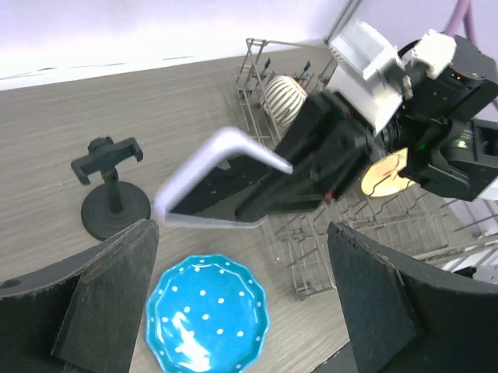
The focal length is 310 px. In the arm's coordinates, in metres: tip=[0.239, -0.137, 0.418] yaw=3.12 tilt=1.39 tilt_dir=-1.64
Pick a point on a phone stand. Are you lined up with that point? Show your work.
Phone stand: at (111, 192)
Spot straight below the gripper: (179, 315)
Offset right in the picture ≈ -0.121 m
Offset up in the picture ≈ 0.155 m
Picture right, in the arm's axes = (cos(yaw), sin(yaw)) = (cos(3.12), sin(3.12)) = (-1.000, 0.022)
Picture up, in the arm's axes = (-sin(yaw), cos(yaw)) = (-0.022, -1.000)
Move = offset right × picture right + offset up × picture up = -0.121 × (-1.000, 0.022) + 0.155 × (-0.022, -1.000) = (0.118, -0.158) m
Target = tip + move = (0.239, -0.137) + (0.118, -0.158) = (0.357, -0.295) m
Distance to move = √(0.118² + (-0.158)²) = 0.197 m
Lined up (within 0.02 m)? 0.197 ≥ 0.02, so no
